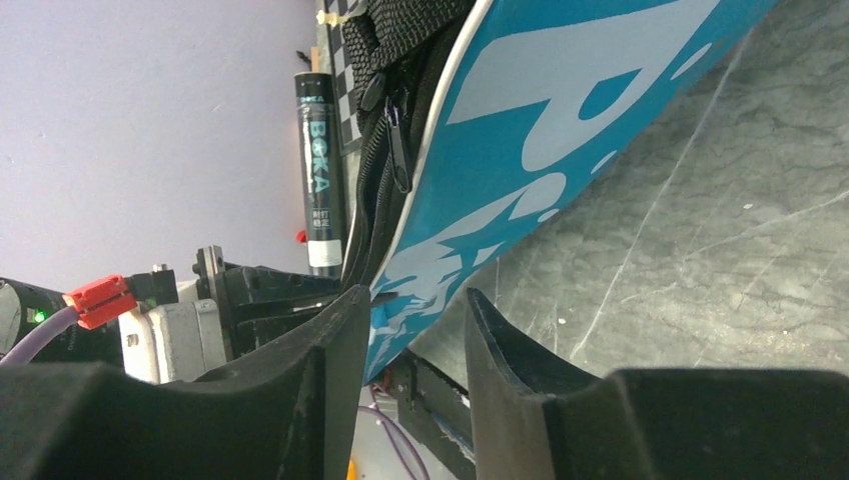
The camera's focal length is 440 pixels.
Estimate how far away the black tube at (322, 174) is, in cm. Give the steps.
True span ≈ 6.6 cm
Edge pixels: (303, 176), (343, 173)
Span in the image = sqrt((343 - 303)^2 + (176 - 173)^2) = 40 px
Distance = focal length * true span / span in the image = 440 * 6.6 / 40 = 72.6 cm
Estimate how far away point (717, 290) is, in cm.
26.9
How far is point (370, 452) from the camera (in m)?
0.771
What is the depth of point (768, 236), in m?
0.243
